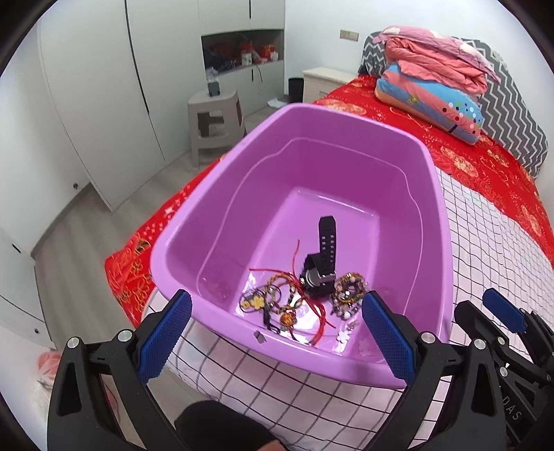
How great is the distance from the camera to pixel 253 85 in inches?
62.29

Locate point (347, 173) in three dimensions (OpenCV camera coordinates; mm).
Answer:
(132, -111, 379)

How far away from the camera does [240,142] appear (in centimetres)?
24.1

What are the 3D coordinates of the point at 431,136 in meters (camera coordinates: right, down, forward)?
(0.701, -0.435, 0.709)

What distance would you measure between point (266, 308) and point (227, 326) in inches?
7.47

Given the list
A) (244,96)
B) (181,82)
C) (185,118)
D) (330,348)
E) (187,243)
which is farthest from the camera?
(244,96)

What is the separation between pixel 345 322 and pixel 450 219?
1.318ft

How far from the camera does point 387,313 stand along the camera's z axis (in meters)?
0.078

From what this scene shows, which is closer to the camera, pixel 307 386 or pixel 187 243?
pixel 187 243

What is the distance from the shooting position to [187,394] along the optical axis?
627 mm

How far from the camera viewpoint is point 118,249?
95.4 cm

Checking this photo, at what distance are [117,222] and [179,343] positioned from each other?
3.903 ft

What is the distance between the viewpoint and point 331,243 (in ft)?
0.825

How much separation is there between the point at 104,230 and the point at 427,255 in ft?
4.993

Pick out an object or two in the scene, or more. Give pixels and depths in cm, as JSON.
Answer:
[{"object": "jewelry", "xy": [295, 301], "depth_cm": 31.0}, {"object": "purple basin", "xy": [222, 193], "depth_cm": 21.9}, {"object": "black watch", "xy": [320, 266], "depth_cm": 26.8}]

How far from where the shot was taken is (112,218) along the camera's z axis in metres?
1.074

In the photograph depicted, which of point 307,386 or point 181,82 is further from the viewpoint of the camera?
point 181,82

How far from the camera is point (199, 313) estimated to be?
125 millimetres
